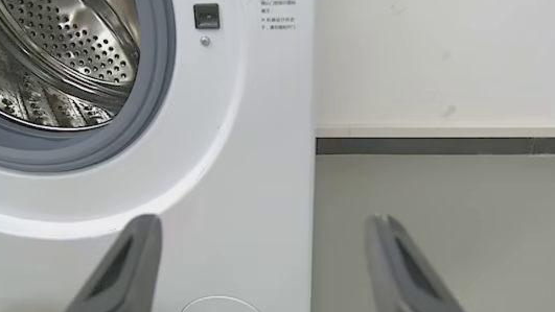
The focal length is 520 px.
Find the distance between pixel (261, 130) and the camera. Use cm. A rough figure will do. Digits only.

50

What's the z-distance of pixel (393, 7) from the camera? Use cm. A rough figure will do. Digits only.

102

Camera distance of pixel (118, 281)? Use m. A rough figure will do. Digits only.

0.09

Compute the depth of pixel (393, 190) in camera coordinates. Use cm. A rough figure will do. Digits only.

105

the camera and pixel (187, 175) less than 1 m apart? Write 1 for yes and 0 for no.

1

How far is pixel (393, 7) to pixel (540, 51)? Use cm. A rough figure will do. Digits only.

31

